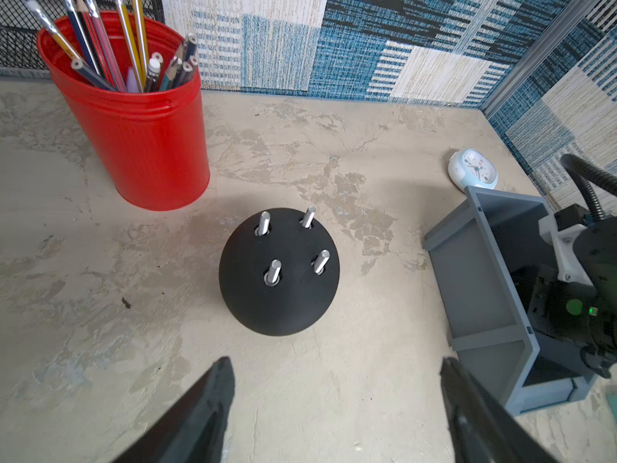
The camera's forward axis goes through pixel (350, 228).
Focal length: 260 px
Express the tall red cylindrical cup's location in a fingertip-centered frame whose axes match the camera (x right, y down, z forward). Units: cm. -16.9, -12.7, 12.9
